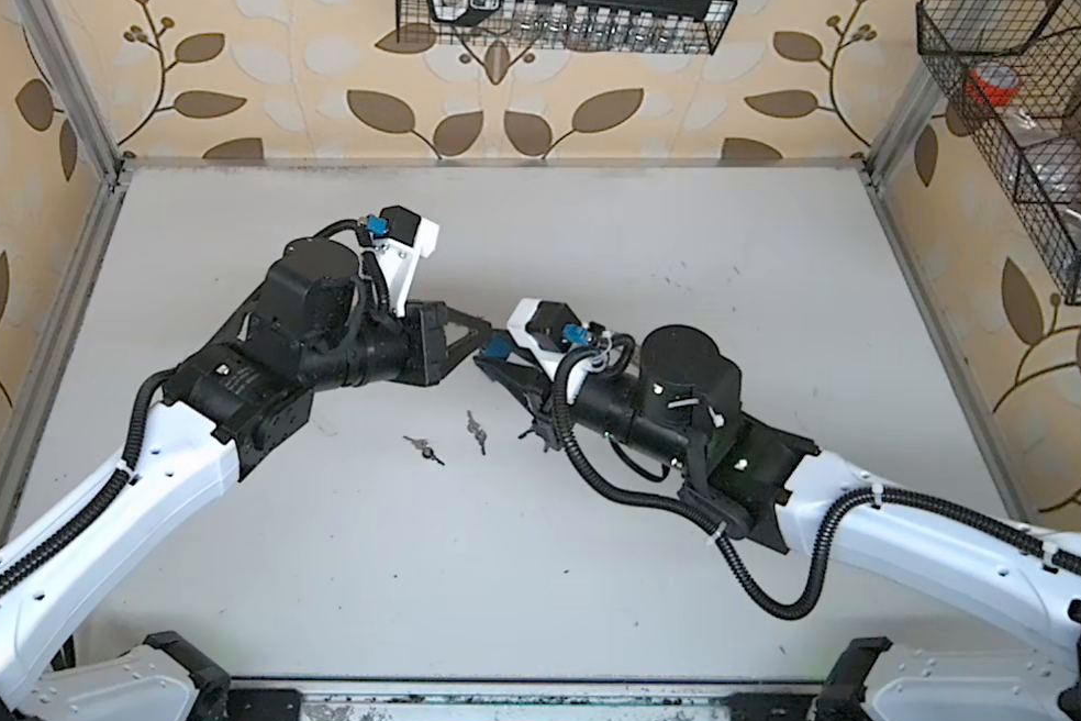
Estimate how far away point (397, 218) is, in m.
0.67
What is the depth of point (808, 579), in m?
0.53
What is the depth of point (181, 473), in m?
0.50
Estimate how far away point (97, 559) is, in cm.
45.2
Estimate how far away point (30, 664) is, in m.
0.42
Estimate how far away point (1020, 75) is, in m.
0.89
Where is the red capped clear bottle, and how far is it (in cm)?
(995, 85), 89.4 cm
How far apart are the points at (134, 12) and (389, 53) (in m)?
0.34
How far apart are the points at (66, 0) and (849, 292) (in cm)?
110.8
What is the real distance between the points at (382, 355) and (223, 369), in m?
0.13
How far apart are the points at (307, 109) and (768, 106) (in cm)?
67.8
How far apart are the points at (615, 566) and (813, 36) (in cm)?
73.6
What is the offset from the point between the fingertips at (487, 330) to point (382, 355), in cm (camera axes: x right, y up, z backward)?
-8.7, -1.0, 9.2
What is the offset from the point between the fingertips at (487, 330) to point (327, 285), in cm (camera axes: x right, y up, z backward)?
-12.1, 4.8, 16.0
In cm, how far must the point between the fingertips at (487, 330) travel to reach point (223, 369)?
25.7
